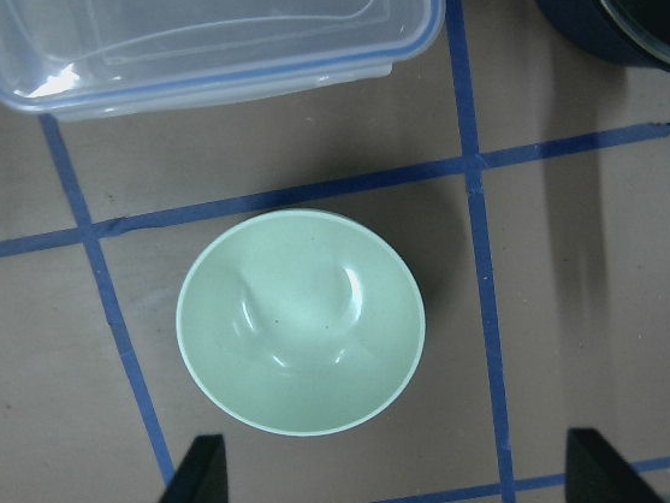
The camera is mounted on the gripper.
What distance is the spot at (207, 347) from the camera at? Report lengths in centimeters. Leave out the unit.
33
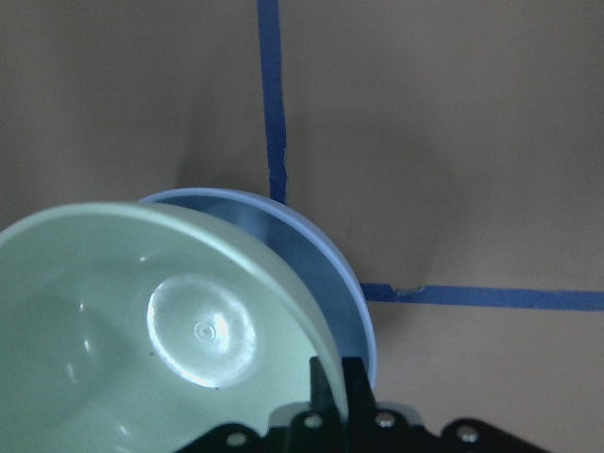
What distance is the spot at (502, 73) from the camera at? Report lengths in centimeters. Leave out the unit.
19
